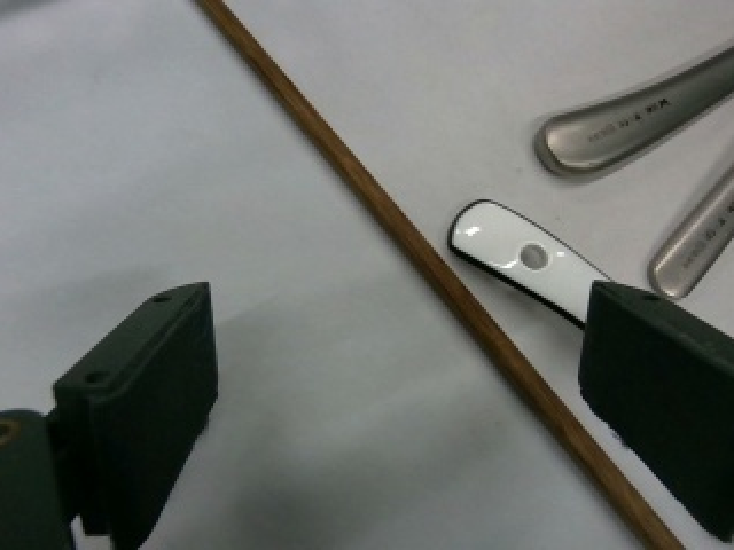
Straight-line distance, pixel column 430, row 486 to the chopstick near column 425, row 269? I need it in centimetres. ~5.2 cm
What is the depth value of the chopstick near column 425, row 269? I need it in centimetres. ~12.5 cm
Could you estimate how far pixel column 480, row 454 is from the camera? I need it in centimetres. ~12.1 cm
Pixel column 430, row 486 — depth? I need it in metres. ~0.117 m
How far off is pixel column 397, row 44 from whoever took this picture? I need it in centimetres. ~13.4 cm
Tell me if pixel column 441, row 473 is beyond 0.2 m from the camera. No
